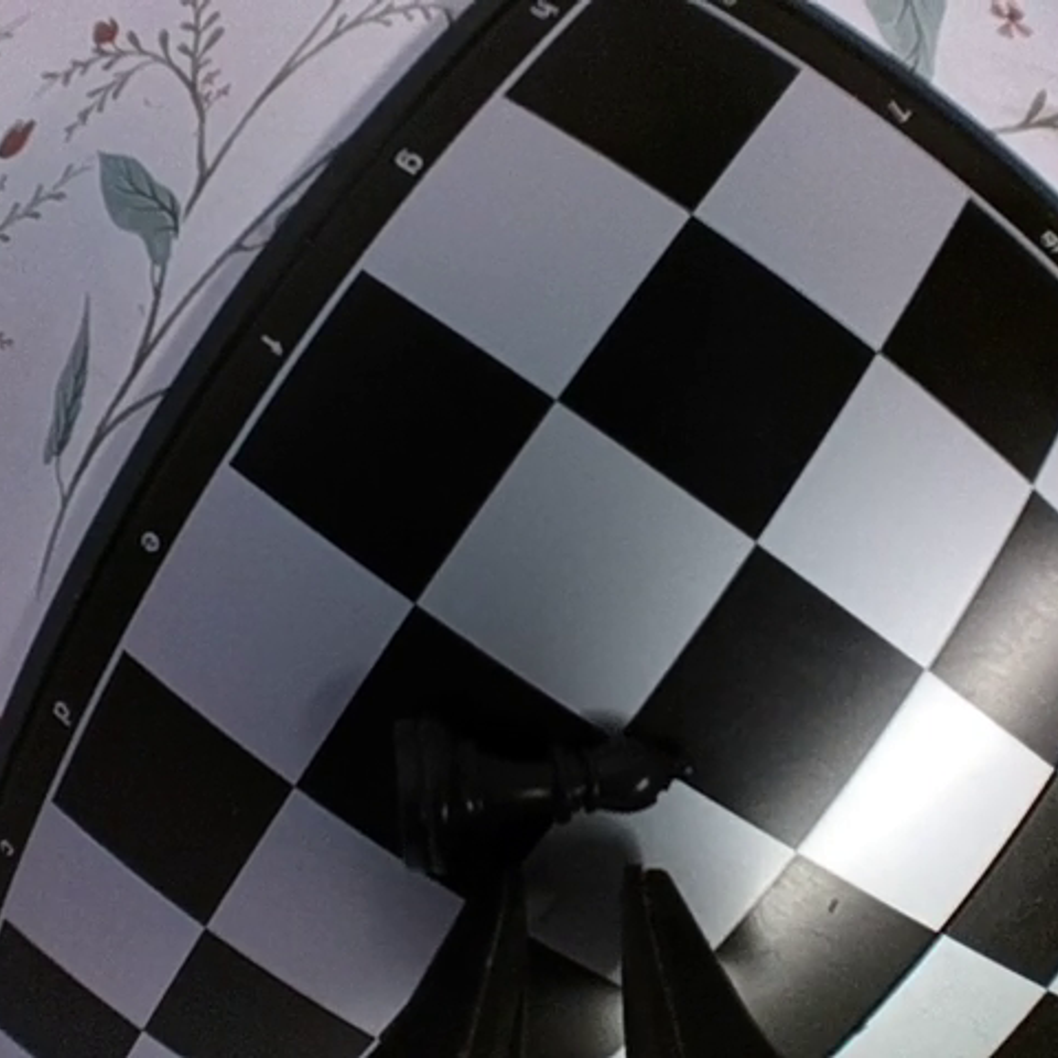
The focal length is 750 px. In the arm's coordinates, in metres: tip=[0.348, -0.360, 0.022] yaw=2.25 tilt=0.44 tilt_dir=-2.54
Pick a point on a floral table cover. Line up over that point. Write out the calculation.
Floral table cover: at (87, 166)
Spot straight below the gripper: (575, 893)
Gap right in the image: about -0.089 m
Gap up in the image: about 0.116 m
Image right, in the arm's axes = (cos(yaw), sin(yaw)) = (cos(2.25), sin(2.25)) = (-0.628, 0.778)
Image up, in the arm's axes = (-sin(yaw), cos(yaw)) = (-0.778, -0.628)
Move = gap right * image right + gap up * image up = -0.089 * (-0.628, 0.778) + 0.116 * (-0.778, -0.628) = (-0.034, -0.142) m
Target = tip + move = (0.348, -0.360) + (-0.034, -0.142) = (0.314, -0.502) m
Length of the move = sqrt((-0.034)^2 + (-0.142)^2) = 0.146 m
Lined up before moving (within 0.02 m)? 0.146 >= 0.02, so no
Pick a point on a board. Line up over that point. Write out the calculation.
Board: at (671, 391)
Spot straight below the gripper: (575, 893)
Gap right in the image: about 0.013 m
Gap up in the image: about 0.068 m
Image right, in the arm's axes = (cos(yaw), sin(yaw)) = (cos(2.25), sin(2.25)) = (-0.628, 0.778)
Image up, in the arm's axes = (-sin(yaw), cos(yaw)) = (-0.778, -0.628)
Move = gap right * image right + gap up * image up = 0.013 * (-0.628, 0.778) + 0.068 * (-0.778, -0.628) = (-0.061, -0.033) m
Target = tip + move = (0.348, -0.360) + (-0.061, -0.033) = (0.287, -0.393) m
Length of the move = sqrt((-0.061)^2 + (-0.033)^2) = 0.069 m
Lined up before moving (within 0.02 m)? 0.069 >= 0.02, so no
